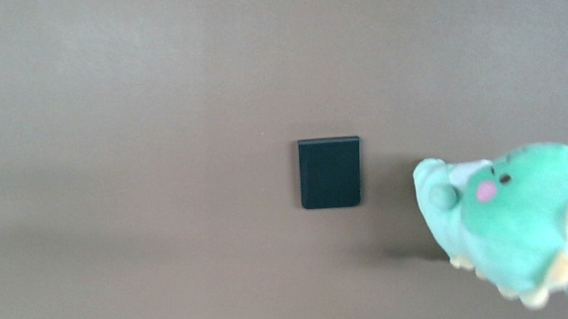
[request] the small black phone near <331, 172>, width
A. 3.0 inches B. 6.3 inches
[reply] A. 3.0 inches
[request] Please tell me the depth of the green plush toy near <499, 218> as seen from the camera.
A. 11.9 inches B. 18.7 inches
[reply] A. 11.9 inches
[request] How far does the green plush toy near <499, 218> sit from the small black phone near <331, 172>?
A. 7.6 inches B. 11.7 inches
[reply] A. 7.6 inches
